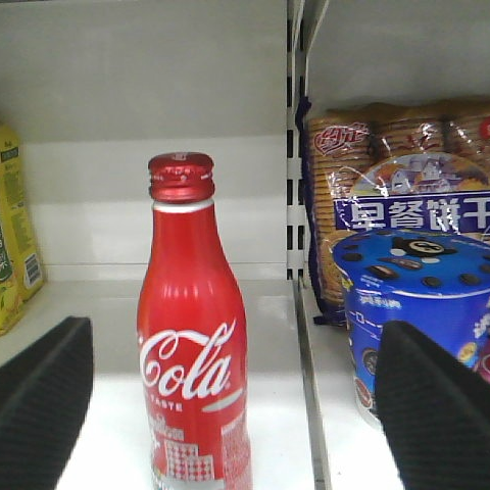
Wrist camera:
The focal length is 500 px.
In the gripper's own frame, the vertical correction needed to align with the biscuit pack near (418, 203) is 5.5 cm down.
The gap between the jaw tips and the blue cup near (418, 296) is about 16.6 cm.
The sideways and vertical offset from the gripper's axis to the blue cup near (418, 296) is 9.2 cm to the right and 5.4 cm down.
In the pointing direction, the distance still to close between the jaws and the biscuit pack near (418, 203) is 28.1 cm.
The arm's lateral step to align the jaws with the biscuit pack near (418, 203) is 14.5 cm to the right.
